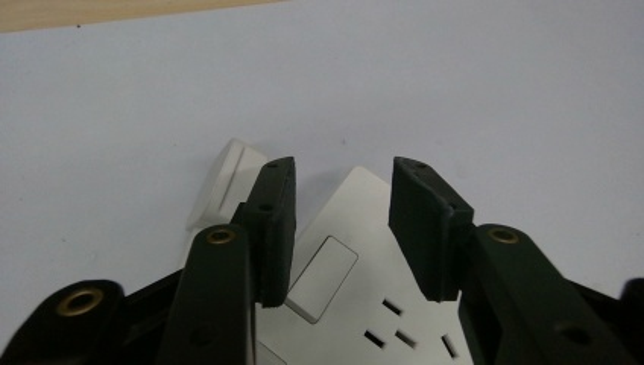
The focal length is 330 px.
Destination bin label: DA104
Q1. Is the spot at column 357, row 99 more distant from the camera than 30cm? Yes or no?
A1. no

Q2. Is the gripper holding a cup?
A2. No, there is no cup in the gripper.

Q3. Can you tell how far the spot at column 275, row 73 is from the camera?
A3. 18.7cm

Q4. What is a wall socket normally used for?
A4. It is used to connect electrical devices to power.

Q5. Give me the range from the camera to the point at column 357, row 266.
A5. 12.2cm

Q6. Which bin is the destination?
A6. Bin DA104

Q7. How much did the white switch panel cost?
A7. Can't tell from the photo.

